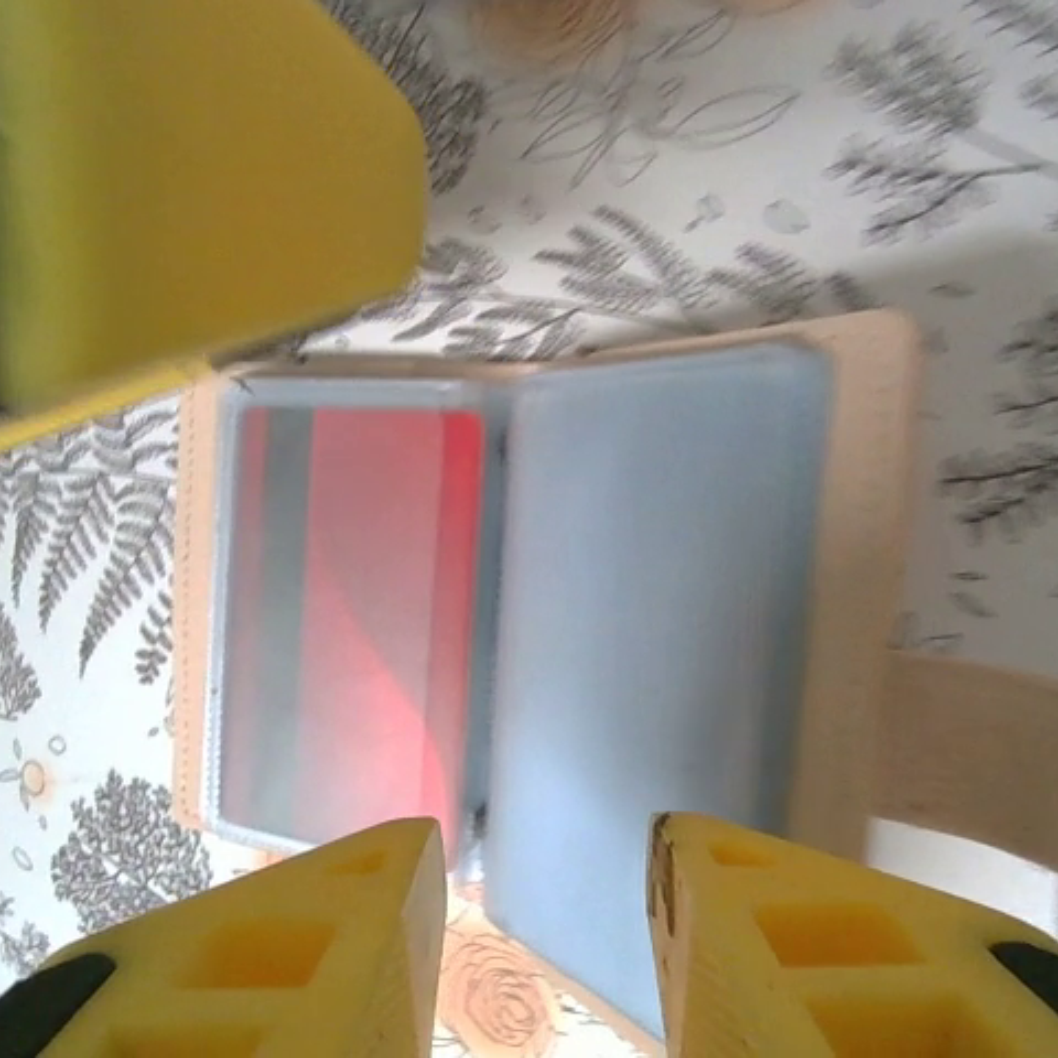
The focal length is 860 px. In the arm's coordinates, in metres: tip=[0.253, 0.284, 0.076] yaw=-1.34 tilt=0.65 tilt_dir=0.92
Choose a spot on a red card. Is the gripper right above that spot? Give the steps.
Red card: pixel (386, 596)
Going straight down, the gripper lands at: (649, 783)
Gap right in the picture ≈ -0.056 m
Gap up in the picture ≈ 0.027 m
Picture right, in the arm's axes = (cos(yaw), sin(yaw)) = (cos(-1.34), sin(-1.34)) = (0.229, -0.973)
Picture up, in the arm's axes = (-sin(yaw), cos(yaw)) = (0.973, 0.229)
Move = gap right × picture right + gap up × picture up = -0.056 × (0.229, -0.973) + 0.027 × (0.973, 0.229) = (0.013, 0.061) m
New position = tip + move = (0.253, 0.284) + (0.013, 0.061) = (0.266, 0.345) m
Length of the move = √(0.013² + 0.061²) = 0.062 m
Lined up (within 0.02 m)? 0.062 ≥ 0.02, so no
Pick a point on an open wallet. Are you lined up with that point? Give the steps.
Open wallet: pixel (662, 596)
Going straight down, the gripper lands at: (649, 783)
Gap right in the picture ≈ 0.003 m
Gap up in the picture ≈ 0.027 m
Picture right, in the arm's axes = (cos(yaw), sin(yaw)) = (cos(-1.34), sin(-1.34)) = (0.229, -0.973)
Picture up, in the arm's axes = (-sin(yaw), cos(yaw)) = (0.973, 0.229)
Move = gap right × picture right + gap up × picture up = 0.003 × (0.229, -0.973) + 0.027 × (0.973, 0.229) = (0.027, 0.003) m
New position = tip + move = (0.253, 0.284) + (0.027, 0.003) = (0.280, 0.287) m
Length of the move = √(0.027² + 0.003²) = 0.027 m
Lined up (within 0.02 m)? 0.027 ≥ 0.02, so no
